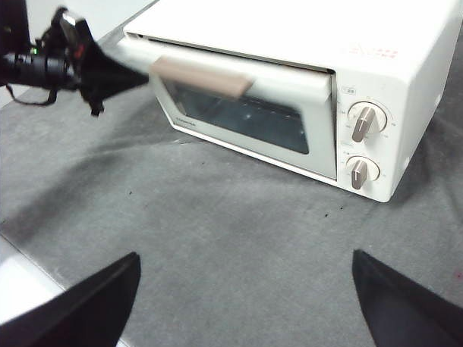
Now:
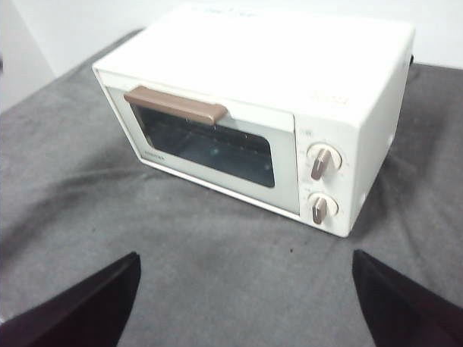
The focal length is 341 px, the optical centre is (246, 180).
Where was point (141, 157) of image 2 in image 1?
[173, 123]
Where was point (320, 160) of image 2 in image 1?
[363, 119]
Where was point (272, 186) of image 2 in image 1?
[306, 151]
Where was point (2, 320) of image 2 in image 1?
[47, 275]
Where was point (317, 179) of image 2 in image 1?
[359, 141]
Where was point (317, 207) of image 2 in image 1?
[357, 171]
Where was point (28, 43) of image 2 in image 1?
hidden
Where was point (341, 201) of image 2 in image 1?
[384, 164]
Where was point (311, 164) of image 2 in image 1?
[352, 125]
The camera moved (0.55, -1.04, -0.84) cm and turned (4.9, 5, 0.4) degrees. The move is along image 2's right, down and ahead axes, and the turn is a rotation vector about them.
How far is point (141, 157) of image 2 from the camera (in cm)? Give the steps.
Match in image 1: (173, 123)
Lens distortion: small
With the camera's turn undone = (173, 123) rotated by (-4.9, -5, -0.4) degrees = (142, 152)
Disparity in y = 152 - 157 = -5 px, too small to triangulate
Depth ≈ 59.5 cm
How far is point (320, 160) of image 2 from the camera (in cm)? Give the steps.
Match in image 1: (363, 119)
Lens distortion: small
With the camera's turn undone = (363, 119) rotated by (-4.9, -5, -0.4) degrees = (329, 149)
Disparity in y = 149 - 160 = -11 px
Pixels from centre = 149 - 180 = -31 px
Depth = (focal length · move down - pixels from centre · move ahead) / disparity = (341 · (-1.04) - (-31) · (-0.84)) / (-11) = (-354.64 - 26.04) / (-11) = -380.68 / (-11) = 34.6 cm
